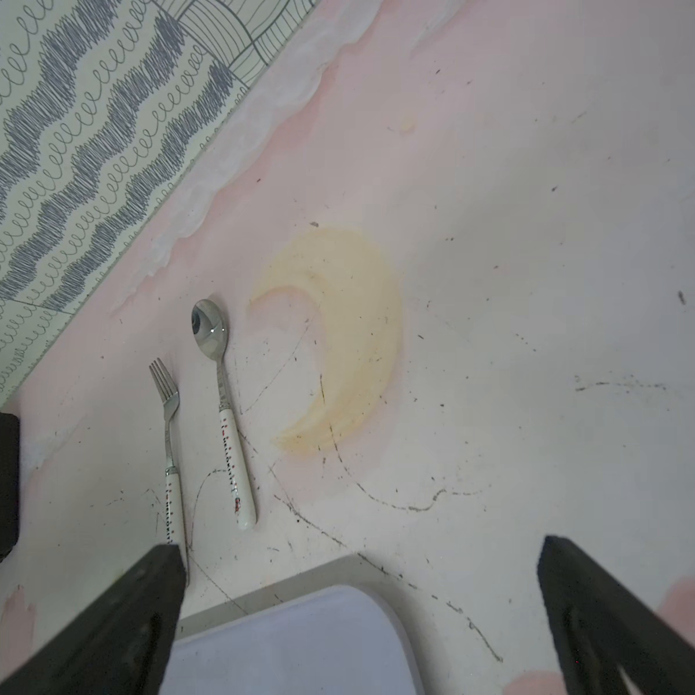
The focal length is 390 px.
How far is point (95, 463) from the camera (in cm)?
42.2
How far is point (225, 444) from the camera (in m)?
0.290
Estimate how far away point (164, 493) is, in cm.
33.9
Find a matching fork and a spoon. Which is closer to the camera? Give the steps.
Matching fork: at (163, 380), depth ≈ 37.1 cm
Spoon: at (209, 324), depth ≈ 32.4 cm
Depths: 32.4 < 37.1
Closer: spoon
